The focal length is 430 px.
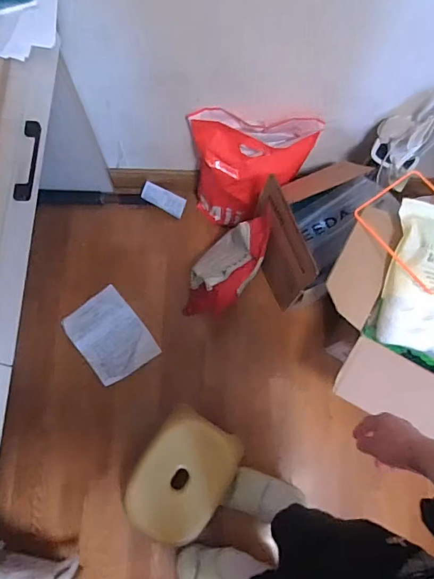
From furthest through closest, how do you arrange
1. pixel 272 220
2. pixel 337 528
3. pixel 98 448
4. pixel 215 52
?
pixel 98 448
pixel 272 220
pixel 215 52
pixel 337 528

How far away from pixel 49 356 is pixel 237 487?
0.62 metres

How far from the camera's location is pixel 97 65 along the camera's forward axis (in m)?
0.92

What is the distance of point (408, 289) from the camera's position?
0.93 m

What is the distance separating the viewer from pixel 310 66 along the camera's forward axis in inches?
35.66

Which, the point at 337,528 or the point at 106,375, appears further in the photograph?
the point at 106,375

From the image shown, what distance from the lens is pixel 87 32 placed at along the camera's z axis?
0.85 metres

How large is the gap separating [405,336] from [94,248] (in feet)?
2.93

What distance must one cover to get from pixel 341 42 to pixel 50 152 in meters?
0.73

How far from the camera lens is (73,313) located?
124.7 centimetres

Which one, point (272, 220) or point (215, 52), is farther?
point (272, 220)

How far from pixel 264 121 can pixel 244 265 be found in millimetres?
360

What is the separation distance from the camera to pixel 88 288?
50.32 inches

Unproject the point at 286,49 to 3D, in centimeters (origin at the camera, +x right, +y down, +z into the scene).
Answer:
(14.3, -49.2, 87.2)

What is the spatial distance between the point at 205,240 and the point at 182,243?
7.2 cm

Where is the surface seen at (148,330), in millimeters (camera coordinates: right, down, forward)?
(-202, 121, 1247)

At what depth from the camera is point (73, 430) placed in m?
1.17

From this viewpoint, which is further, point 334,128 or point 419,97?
point 334,128

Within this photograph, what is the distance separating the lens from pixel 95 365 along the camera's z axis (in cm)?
120.8

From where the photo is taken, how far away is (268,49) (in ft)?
2.87

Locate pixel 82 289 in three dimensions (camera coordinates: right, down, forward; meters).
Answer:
(-0.402, -0.001, 1.275)

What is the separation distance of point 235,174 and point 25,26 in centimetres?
60.6

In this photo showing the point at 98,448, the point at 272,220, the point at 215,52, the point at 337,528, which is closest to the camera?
the point at 337,528
